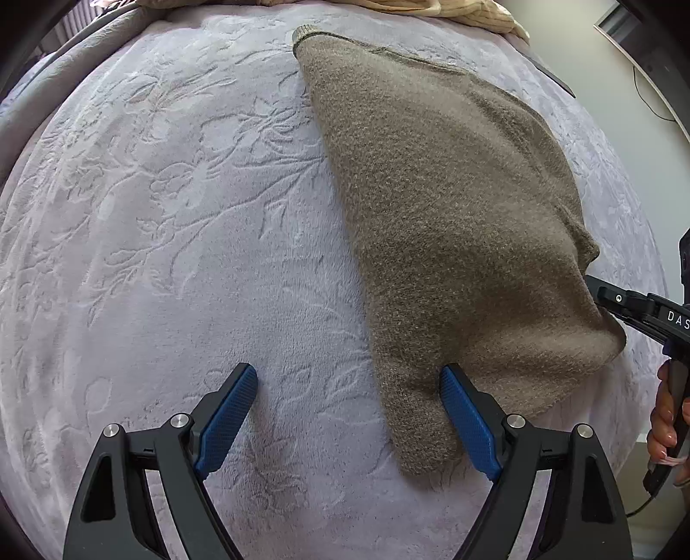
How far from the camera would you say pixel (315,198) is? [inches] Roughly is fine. I'd say 5 inches.
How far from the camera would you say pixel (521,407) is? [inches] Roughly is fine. I'd say 4 inches.
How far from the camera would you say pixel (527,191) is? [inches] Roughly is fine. I'd say 5 inches.
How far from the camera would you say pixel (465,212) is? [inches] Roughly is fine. I'd say 4 inches.
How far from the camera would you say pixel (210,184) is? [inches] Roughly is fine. I'd say 5 inches.
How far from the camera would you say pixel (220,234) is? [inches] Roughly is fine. I'd say 5 inches.
